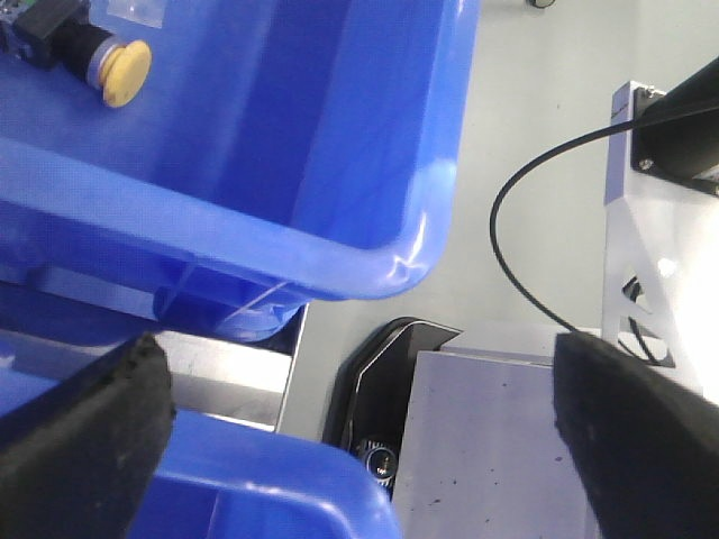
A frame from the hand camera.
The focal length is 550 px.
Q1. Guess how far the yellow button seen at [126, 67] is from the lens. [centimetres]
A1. about 28.3 cm

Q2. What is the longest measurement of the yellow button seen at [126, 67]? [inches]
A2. about 1.5 in

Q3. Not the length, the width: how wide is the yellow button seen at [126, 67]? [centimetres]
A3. about 2.3 cm

